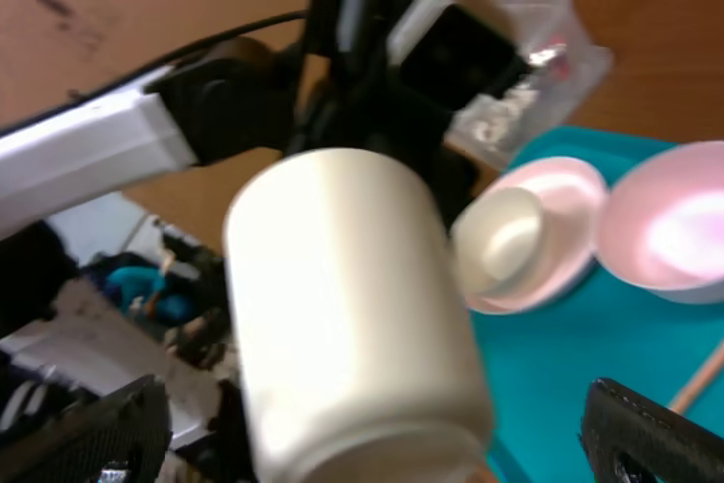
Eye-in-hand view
Find the distance between the bowl at (693, 239) and the camera. -> 12.9 inches
